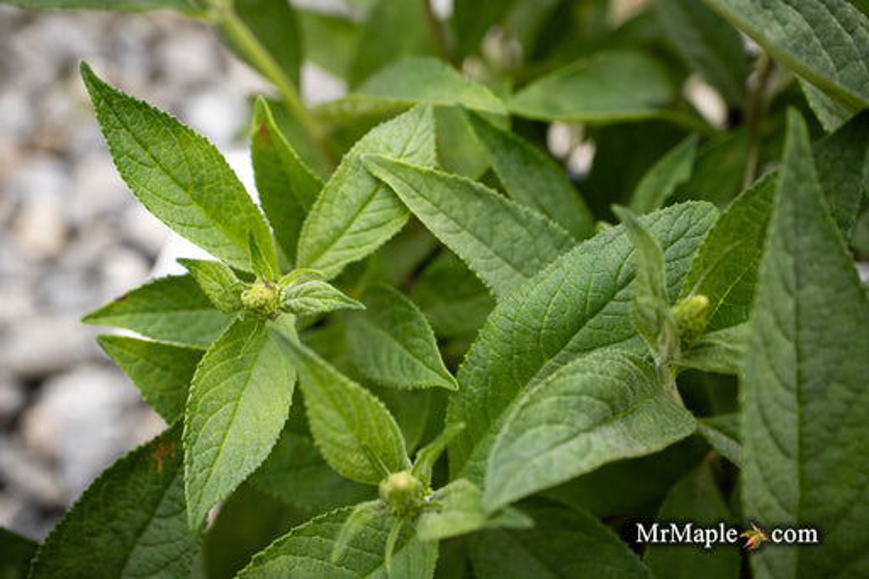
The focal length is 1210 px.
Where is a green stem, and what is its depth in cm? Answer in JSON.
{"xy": [756, 119], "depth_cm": 44.7}
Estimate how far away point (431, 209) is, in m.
0.334
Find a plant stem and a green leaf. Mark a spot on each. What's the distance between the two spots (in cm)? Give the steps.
Plant stem: pixel (272, 75), depth ~ 42.0 cm
Green leaf: pixel (560, 323), depth ~ 32.1 cm
Offset across the image ~ 12.2 cm
Depth offset = 42.0 - 32.1 = 9.9 cm
Straight-line distance = sqrt(offset across the image**2 + depth offset**2) = sqrt(12.2**2 + 9.9**2) = 15.7 cm
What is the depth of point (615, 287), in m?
0.321
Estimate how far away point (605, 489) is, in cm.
38.3
